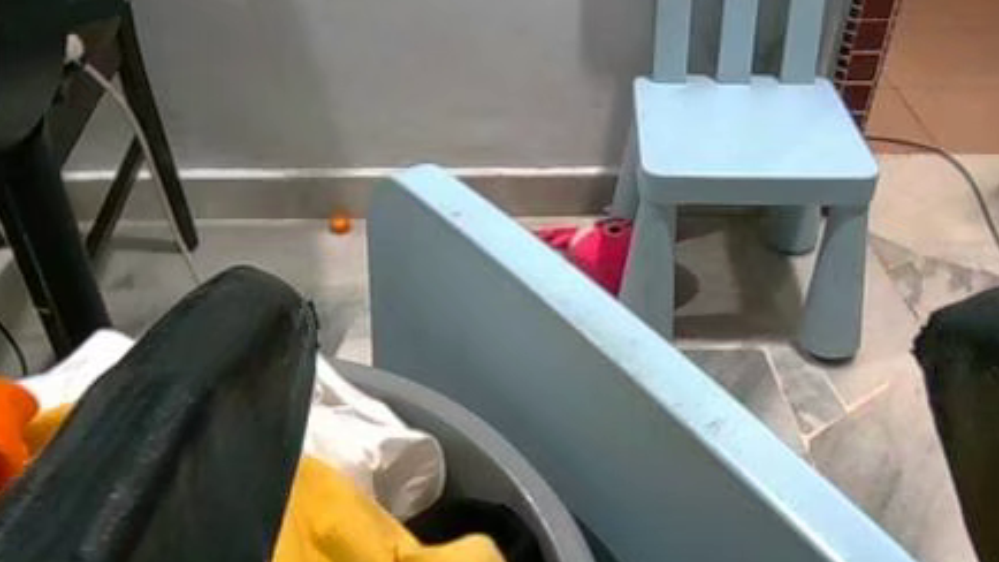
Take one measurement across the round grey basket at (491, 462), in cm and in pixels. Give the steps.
Actual size ≈ 3.0 cm
Endpoints: (462, 493), (508, 445)
Size in pixels = sqrt((508 - 462)^2 + (493 - 445)^2) = 66 px
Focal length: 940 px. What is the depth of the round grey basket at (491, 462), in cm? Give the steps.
Distance from the camera = focal length * actual size / size in pixels = 940 * 3.0 / 66 = 42.7 cm
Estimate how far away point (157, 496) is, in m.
0.064
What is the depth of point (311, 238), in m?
1.506
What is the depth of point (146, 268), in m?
1.438
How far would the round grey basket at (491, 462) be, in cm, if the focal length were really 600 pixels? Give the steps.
Distance from the camera = focal length * actual size / size in pixels = 600 * 3.0 / 66 = 27.3 cm
